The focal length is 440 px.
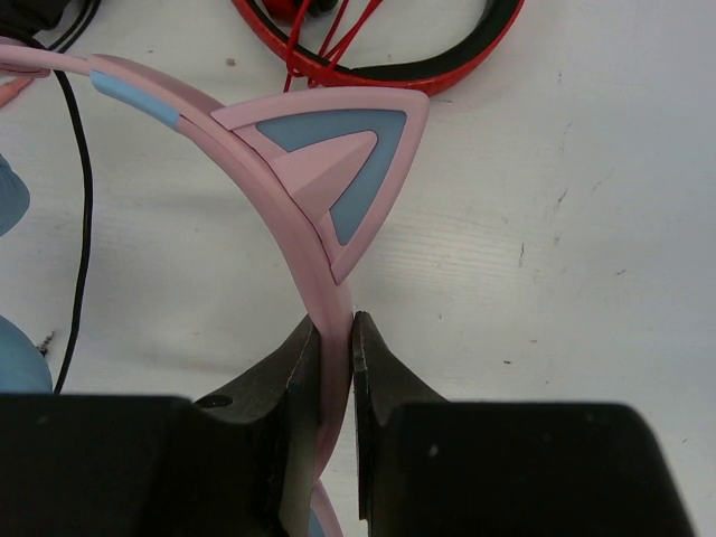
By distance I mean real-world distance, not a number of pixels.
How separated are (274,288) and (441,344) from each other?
0.372 feet

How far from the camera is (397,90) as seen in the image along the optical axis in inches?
4.01

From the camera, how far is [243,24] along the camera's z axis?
0.289 m

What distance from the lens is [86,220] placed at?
0.292m

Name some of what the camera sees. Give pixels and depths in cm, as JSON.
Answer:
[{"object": "cat ear", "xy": [337, 157], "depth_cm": 10.8}, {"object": "red headphones", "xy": [394, 75], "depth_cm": 24.6}, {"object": "blue ear cup", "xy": [12, 190], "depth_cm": 14.6}]

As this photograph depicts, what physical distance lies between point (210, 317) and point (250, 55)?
175 millimetres

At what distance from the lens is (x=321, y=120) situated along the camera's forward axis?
0.105 m

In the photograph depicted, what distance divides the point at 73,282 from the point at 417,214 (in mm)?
235

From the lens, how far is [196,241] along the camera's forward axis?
0.289 meters

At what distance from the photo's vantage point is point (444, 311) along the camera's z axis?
28.0 centimetres

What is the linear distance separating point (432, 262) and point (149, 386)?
204 mm

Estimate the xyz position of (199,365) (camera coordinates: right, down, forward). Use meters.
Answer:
(-0.104, 0.059, 0.287)

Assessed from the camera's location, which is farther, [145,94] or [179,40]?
[179,40]

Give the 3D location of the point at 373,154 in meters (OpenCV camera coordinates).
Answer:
(0.004, -0.029, 0.107)

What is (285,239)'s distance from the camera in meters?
0.113

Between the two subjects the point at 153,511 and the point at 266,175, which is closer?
the point at 153,511

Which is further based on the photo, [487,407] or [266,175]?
[266,175]

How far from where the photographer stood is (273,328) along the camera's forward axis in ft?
0.936
